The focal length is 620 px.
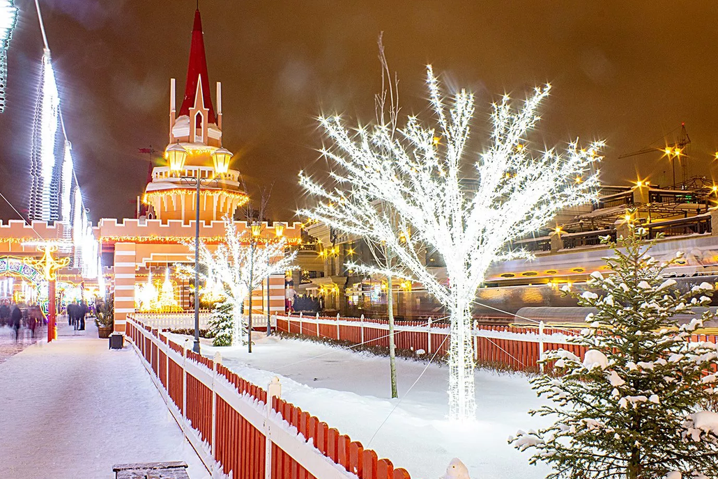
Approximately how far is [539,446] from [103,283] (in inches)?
2335

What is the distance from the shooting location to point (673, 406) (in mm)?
4972

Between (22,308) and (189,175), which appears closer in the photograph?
(189,175)

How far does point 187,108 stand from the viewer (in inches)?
1698

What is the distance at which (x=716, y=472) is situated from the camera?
4978 millimetres

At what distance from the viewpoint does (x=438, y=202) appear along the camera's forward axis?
9342mm

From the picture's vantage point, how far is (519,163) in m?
10.0

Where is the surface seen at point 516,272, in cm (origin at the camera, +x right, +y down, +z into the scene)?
(792, 167, 3124)

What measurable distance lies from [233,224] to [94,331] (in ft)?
52.4

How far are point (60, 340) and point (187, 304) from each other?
11.3 meters

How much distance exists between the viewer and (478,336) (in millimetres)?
15675

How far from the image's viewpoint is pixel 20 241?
3111 centimetres

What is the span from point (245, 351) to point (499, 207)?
15421 millimetres

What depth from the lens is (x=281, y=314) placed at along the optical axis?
112ft

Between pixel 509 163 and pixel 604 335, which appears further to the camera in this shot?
pixel 509 163

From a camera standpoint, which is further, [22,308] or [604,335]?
[22,308]

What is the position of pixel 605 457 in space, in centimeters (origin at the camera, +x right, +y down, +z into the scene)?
(206, 182, 515)

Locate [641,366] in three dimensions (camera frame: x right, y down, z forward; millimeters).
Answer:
(2302, 1036, 5016)

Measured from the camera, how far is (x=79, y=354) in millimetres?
24556

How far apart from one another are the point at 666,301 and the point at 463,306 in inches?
167

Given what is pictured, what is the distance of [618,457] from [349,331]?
17637 millimetres

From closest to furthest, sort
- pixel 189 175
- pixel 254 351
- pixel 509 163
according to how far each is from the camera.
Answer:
1. pixel 509 163
2. pixel 254 351
3. pixel 189 175

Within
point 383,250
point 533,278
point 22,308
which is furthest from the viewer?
point 22,308
